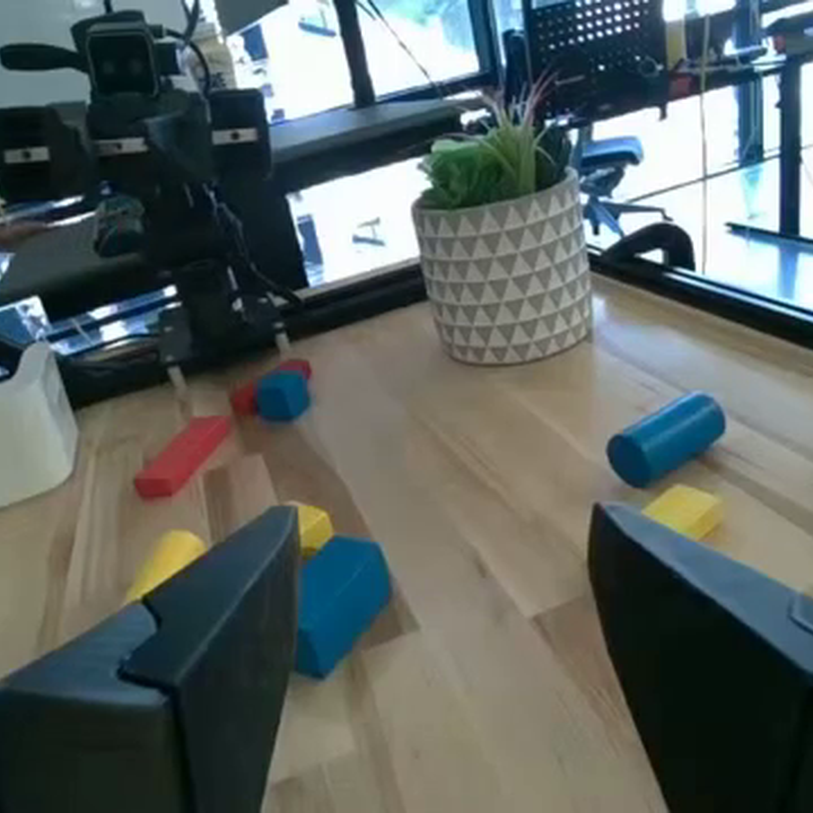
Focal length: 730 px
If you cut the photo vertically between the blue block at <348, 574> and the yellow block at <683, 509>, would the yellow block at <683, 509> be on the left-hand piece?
no
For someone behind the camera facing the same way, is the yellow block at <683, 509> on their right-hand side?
yes
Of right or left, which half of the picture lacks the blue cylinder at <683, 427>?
left
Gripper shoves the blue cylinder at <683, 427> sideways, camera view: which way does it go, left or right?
right
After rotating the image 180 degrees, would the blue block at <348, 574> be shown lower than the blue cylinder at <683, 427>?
no
